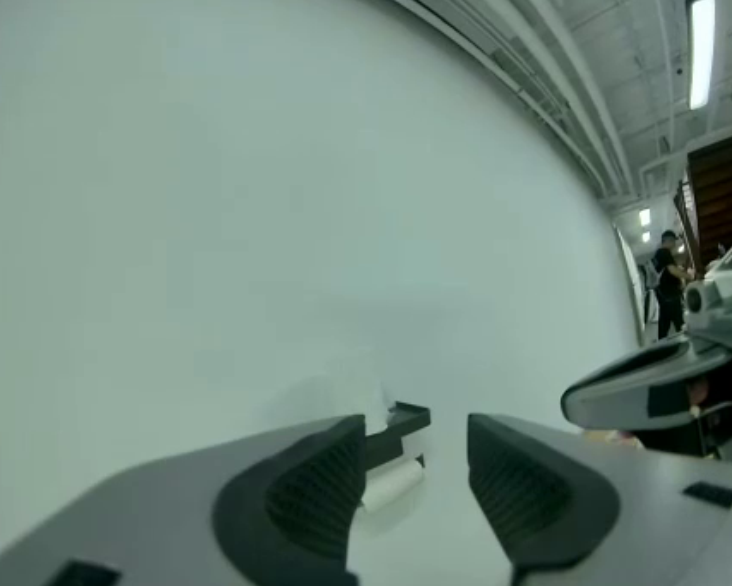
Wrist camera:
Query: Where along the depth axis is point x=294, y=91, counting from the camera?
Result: Depth: 451mm.
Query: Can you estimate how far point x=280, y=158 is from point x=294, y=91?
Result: They're about 186mm apart.
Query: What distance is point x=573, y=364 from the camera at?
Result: Approximately 864mm.
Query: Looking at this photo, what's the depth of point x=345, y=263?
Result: Close to 427mm.
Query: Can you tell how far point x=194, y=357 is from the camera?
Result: About 290mm.
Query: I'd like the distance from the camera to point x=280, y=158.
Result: Depth: 408mm.
